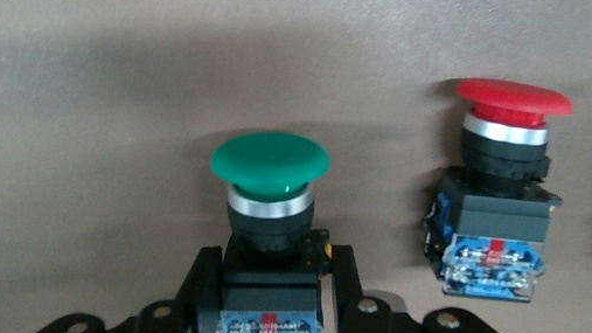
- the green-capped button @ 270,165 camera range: 14 centimeters.
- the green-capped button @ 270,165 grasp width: 4 centimeters.
